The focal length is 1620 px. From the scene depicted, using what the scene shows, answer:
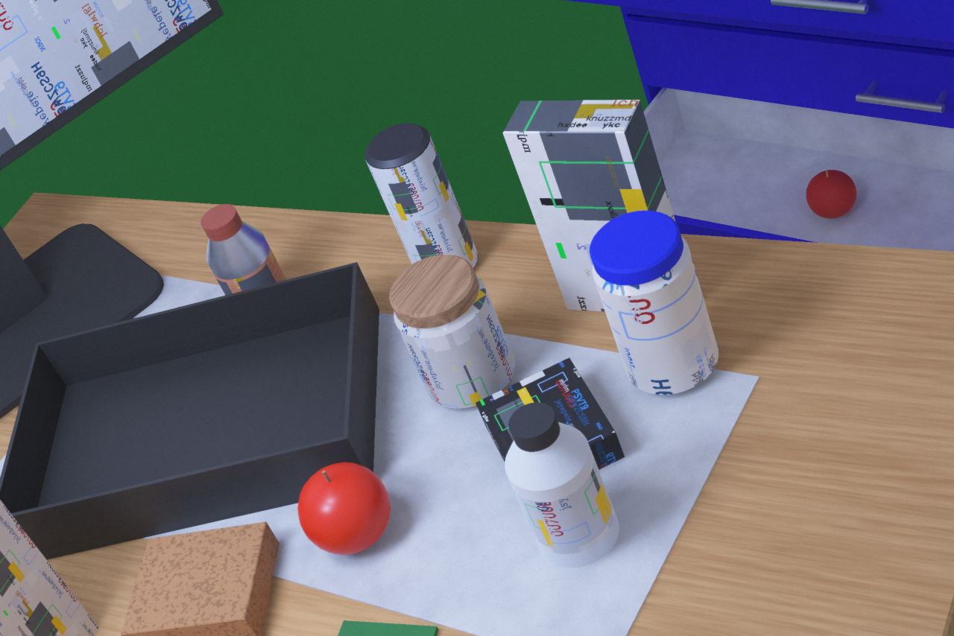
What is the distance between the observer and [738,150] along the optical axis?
7.754 feet

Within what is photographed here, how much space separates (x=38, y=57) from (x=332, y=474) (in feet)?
1.58

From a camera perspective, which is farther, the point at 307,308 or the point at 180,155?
the point at 180,155

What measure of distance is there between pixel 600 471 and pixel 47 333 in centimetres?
55.5

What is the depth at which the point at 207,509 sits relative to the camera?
3.894ft

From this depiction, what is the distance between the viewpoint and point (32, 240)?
5.086ft

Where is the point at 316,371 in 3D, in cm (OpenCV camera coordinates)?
(-12.7, 4.2, 128.0)

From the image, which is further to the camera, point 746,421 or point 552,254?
point 552,254

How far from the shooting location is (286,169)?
293.3 centimetres

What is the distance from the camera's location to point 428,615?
1.07 metres

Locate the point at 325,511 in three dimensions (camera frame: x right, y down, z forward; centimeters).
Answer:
(-10.3, 13.1, 109.5)

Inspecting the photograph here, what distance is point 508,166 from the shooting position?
107.74 inches

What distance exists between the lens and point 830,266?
119.6 centimetres

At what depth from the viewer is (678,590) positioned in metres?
1.03

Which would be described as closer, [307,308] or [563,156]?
[563,156]

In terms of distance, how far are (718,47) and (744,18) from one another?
10.44 inches

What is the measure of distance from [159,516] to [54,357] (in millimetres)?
220
